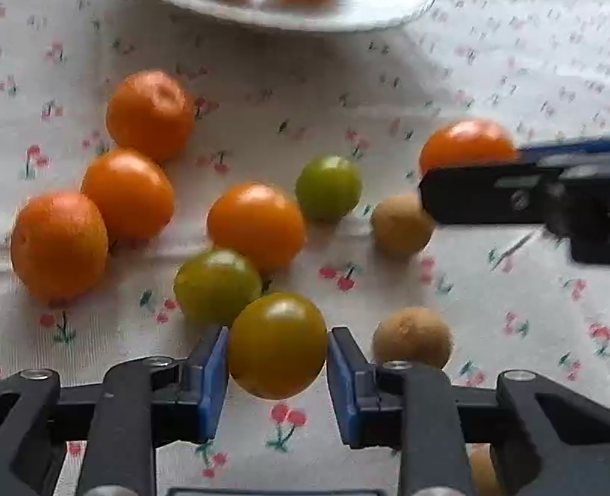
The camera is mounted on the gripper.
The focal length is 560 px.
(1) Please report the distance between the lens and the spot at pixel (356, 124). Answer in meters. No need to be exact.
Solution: About 0.28 m.
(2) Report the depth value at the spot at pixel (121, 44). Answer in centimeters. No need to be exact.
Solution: 28 cm, roughly.
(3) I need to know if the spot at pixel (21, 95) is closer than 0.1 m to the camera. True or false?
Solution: False.
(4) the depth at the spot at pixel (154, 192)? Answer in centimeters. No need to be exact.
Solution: I'd say 20 cm.
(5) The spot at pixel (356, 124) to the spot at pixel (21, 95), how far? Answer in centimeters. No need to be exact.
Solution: I'd say 17 cm.
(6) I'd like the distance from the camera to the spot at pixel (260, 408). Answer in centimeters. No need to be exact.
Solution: 18 cm or so.
